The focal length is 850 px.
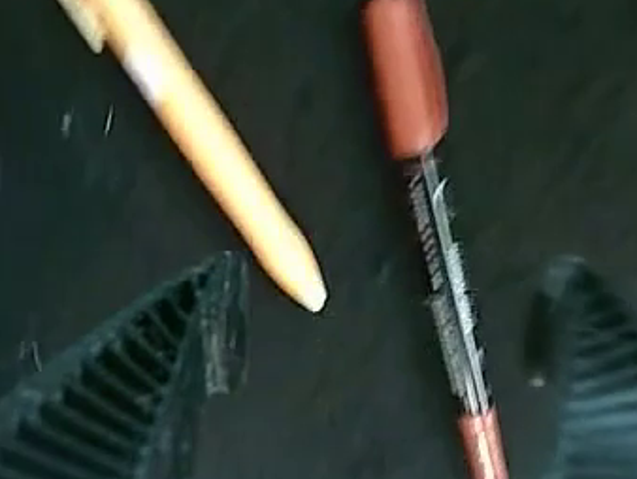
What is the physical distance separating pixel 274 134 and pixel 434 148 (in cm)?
4.5

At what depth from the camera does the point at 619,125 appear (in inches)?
9.84

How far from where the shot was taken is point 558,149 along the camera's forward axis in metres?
0.25

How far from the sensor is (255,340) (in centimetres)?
24.0

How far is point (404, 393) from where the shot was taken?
251 mm

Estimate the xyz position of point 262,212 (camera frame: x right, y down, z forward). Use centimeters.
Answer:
(-1.5, -0.7, 22.3)

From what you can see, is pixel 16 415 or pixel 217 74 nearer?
pixel 16 415

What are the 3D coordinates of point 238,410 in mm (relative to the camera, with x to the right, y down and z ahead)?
(-22, 47, 243)

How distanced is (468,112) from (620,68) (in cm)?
4.8

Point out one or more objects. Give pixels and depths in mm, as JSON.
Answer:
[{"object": "brown-capped pen", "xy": [432, 219], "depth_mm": 238}]

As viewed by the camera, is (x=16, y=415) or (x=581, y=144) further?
(x=581, y=144)

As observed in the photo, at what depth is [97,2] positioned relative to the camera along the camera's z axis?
206mm

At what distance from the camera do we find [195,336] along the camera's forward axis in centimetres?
12.0

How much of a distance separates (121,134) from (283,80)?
0.05 metres

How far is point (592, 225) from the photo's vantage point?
25.4cm

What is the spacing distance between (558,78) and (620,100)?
0.068 ft

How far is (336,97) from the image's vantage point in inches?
9.13
